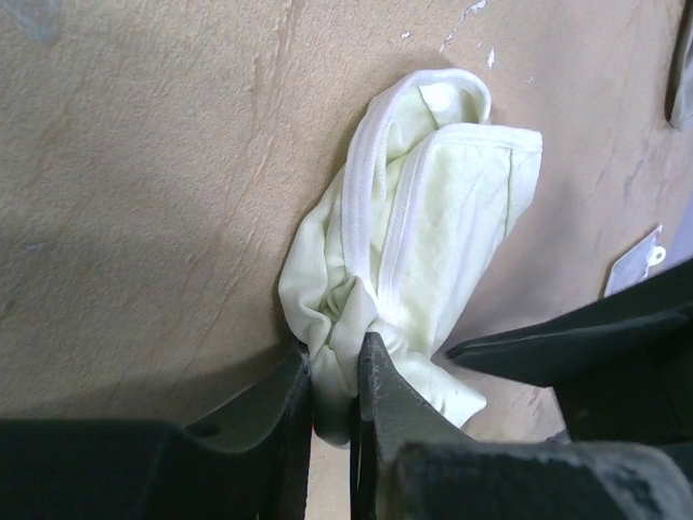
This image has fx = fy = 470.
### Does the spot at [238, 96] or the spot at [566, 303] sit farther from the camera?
spot at [566, 303]

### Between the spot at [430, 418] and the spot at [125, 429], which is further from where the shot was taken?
spot at [430, 418]

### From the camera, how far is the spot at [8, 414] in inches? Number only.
3.8

